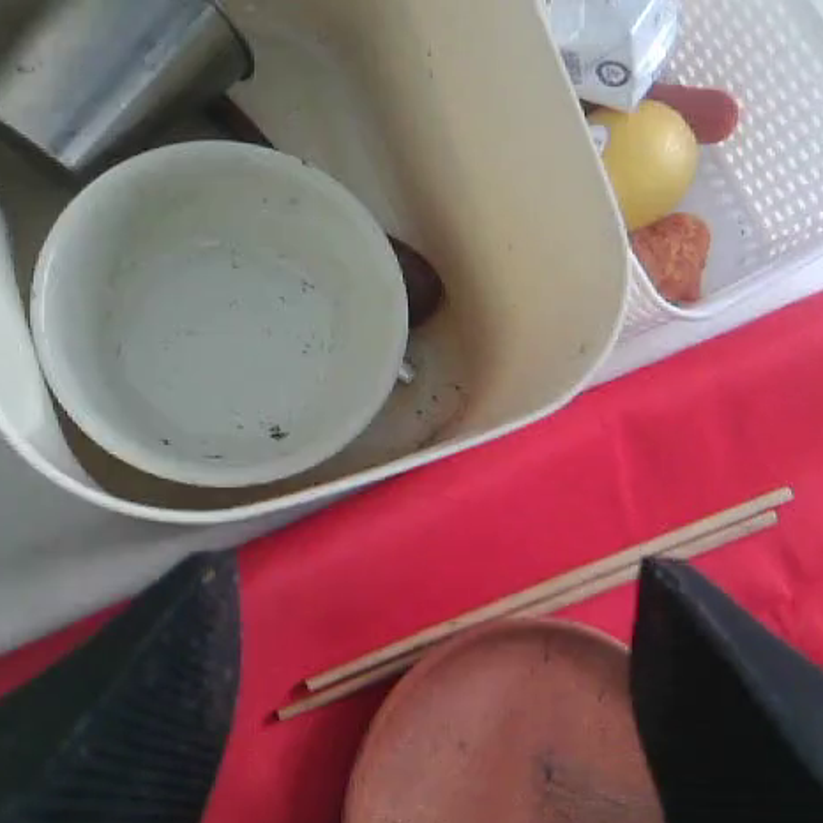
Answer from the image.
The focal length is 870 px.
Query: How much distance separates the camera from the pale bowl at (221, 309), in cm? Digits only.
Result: 35.5
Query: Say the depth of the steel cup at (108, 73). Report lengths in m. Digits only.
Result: 0.309
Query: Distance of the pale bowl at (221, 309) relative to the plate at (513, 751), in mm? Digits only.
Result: 213
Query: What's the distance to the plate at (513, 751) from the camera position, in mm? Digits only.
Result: 351
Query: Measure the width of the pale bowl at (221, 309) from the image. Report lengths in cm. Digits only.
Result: 13.3
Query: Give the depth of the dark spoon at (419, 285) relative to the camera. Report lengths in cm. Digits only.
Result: 37.0
